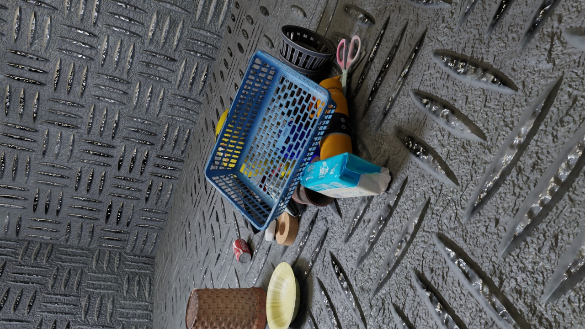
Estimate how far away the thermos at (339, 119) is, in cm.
101.1
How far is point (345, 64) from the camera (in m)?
1.052
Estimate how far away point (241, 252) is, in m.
1.459
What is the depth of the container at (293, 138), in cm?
111.9
